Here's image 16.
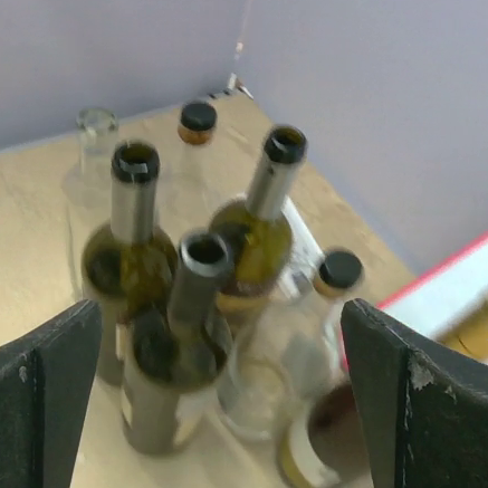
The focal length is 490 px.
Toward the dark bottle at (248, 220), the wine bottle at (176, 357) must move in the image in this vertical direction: up.
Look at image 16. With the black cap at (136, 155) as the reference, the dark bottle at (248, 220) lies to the right in the picture.
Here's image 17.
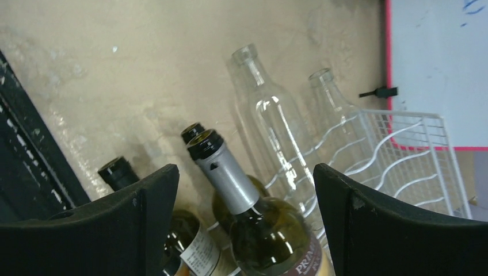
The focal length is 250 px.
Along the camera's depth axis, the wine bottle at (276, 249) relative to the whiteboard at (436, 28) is closer.
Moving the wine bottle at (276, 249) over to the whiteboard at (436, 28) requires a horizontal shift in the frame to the right.
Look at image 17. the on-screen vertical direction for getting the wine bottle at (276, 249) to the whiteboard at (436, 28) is up
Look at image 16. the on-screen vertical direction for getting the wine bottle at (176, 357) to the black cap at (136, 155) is up
